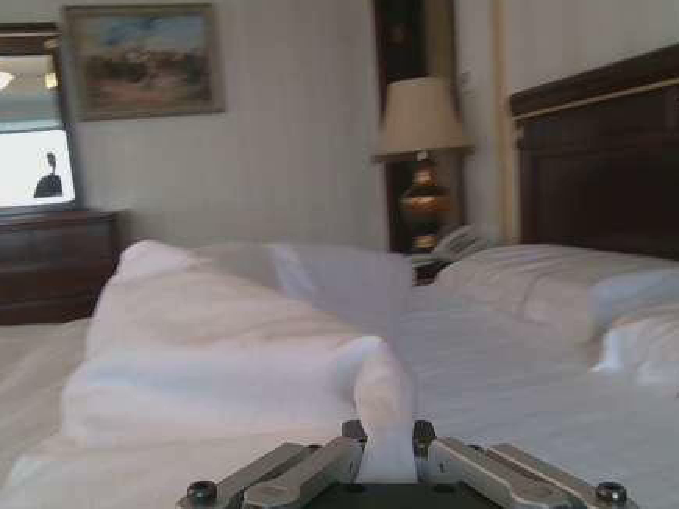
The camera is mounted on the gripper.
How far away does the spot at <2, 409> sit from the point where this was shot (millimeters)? About 988 mm from the camera.
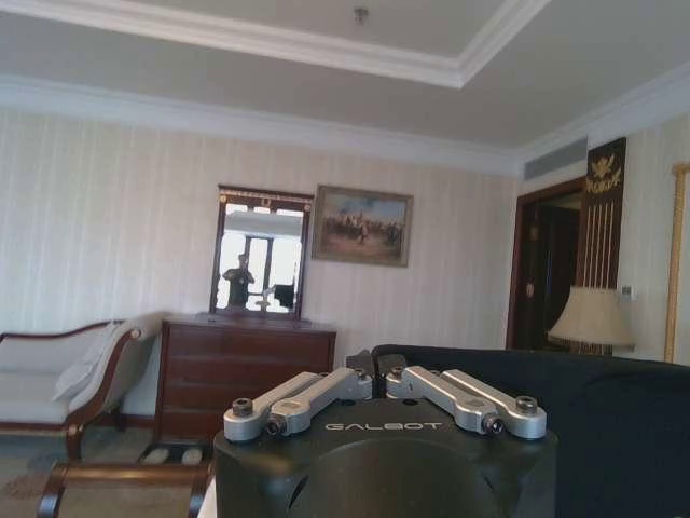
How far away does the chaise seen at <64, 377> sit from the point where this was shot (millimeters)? About 2623 mm from the camera.
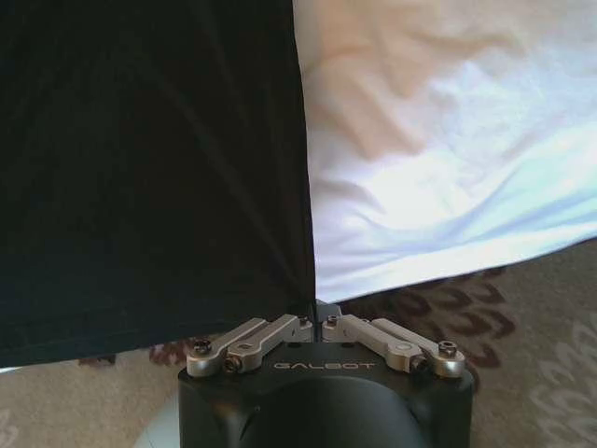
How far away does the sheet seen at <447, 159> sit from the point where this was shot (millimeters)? About 272 mm from the camera.
